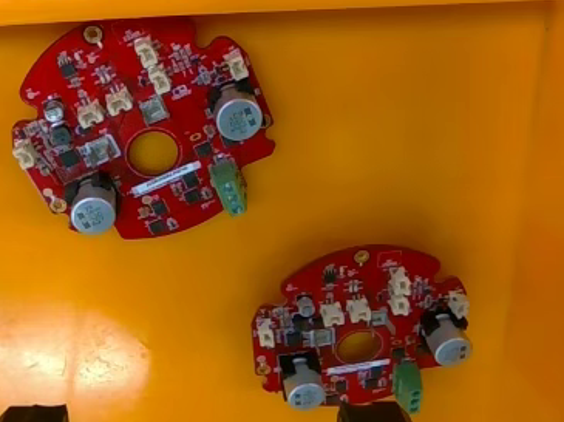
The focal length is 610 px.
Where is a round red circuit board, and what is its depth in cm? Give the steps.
Position in the image: (354, 317)
Edges: (252, 329), (465, 319)
Apparent size = √((465 − 252)² + (329 − 319)²) = 213 px
Real size ≈ 8.9 cm
Depth = focal length × real size ÷ apparent size = 610 × 8.9 ÷ 213 = 25.5 cm
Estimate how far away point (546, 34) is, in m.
0.232
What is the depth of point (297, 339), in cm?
25.4
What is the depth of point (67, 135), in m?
0.216
